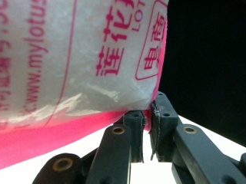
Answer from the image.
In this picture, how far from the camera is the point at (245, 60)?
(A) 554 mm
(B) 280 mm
(B) 280 mm
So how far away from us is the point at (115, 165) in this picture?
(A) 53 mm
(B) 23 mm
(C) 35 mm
(A) 53 mm
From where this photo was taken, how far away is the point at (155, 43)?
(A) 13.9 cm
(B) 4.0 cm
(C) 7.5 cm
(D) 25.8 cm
(C) 7.5 cm
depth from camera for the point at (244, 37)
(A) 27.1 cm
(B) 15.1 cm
(A) 27.1 cm
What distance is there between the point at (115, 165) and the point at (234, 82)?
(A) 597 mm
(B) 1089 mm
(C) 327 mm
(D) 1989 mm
(C) 327 mm
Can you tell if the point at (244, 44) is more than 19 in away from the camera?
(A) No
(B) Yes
(A) No
